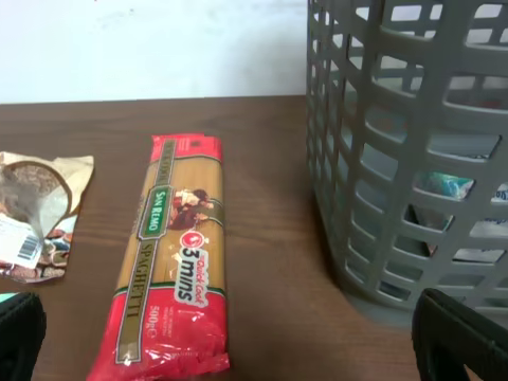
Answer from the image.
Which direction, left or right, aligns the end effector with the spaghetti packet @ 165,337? Left
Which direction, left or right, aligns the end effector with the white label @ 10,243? Left
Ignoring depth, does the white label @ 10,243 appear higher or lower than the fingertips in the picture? Higher
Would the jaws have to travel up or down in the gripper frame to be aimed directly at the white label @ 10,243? Down
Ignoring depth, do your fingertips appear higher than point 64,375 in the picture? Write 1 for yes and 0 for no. 1
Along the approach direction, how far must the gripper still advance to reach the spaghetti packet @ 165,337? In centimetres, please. 8.9 cm
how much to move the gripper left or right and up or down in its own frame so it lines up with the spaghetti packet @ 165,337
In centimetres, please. 2.7 cm left, 11.2 cm down
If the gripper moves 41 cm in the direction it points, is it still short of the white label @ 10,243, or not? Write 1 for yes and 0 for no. 0
